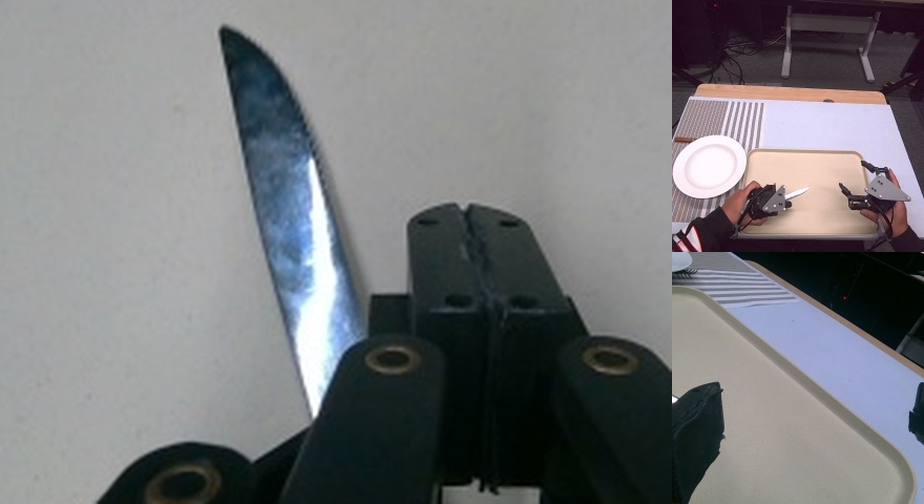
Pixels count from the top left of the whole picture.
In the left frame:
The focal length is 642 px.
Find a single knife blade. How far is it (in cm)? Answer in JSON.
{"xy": [293, 228], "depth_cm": 12.6}
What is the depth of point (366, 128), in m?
0.133
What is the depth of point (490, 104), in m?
0.128
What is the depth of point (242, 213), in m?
0.132
